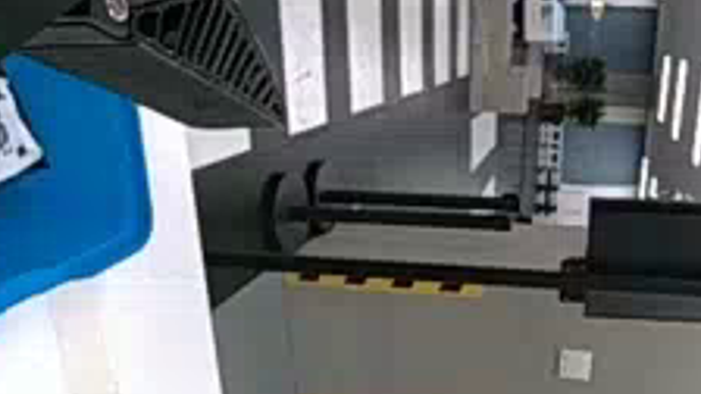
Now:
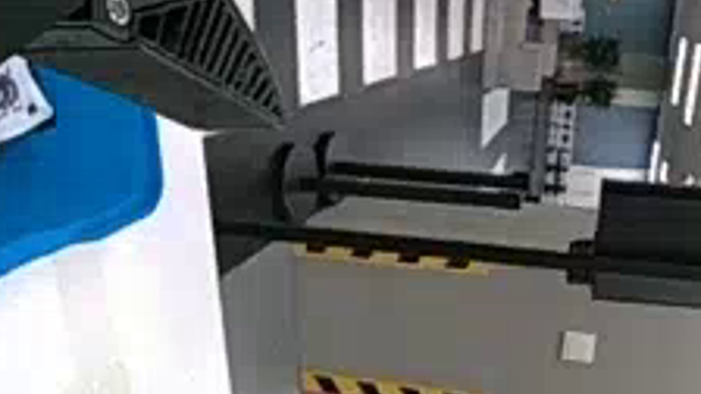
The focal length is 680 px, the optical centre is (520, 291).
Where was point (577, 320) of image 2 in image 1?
[572, 338]
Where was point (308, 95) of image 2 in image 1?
[296, 124]
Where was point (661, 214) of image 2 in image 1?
[651, 229]
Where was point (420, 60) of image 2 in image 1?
[407, 87]
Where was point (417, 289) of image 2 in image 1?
[412, 313]
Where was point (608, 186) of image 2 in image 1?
[598, 203]
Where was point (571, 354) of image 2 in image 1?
[567, 373]
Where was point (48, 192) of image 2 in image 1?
[39, 231]
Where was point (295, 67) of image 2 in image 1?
[283, 97]
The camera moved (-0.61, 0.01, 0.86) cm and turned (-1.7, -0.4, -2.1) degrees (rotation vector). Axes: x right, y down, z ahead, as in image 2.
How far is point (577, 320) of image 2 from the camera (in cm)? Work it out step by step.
Match in image 1: (572, 338)
Lens distortion: small
Corrected for the turn = (572, 338) rotated by (1.7, 0.4, 2.1) degrees = (575, 320)
Shift in x = 575 - 577 = -2 px, too small to triangulate
Estimated depth ~ 264.8 cm
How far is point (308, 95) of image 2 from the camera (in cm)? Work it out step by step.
Match in image 1: (296, 124)
Lens distortion: small
Corrected for the turn = (296, 124) rotated by (1.7, 0.4, 2.1) degrees = (306, 95)
Shift in x = 306 - 308 = -2 px, too small to triangulate
Estimated depth ~ 265.8 cm
